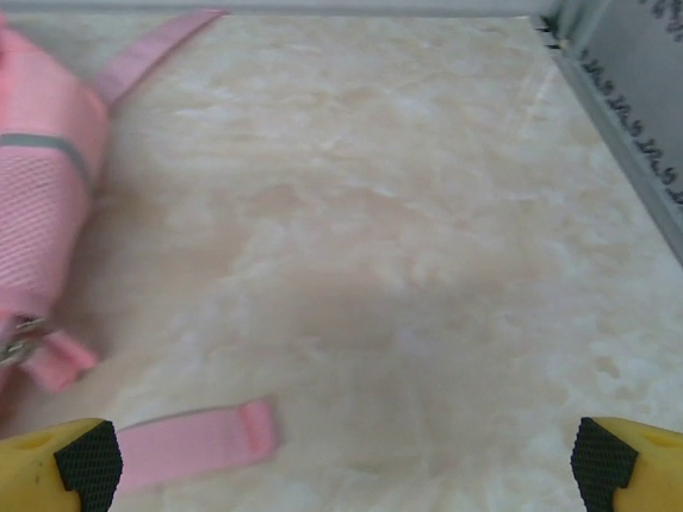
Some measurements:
Which is more close to camera, the spot at (633, 269) or the spot at (287, 426)?
The spot at (287, 426).

Let me know the depth of the spot at (212, 194). (in cm)
That's 29.8 centimetres.

At what distance from the camera does the spot at (560, 509) appear? (in cm)
Looks like 20.9 centimetres.

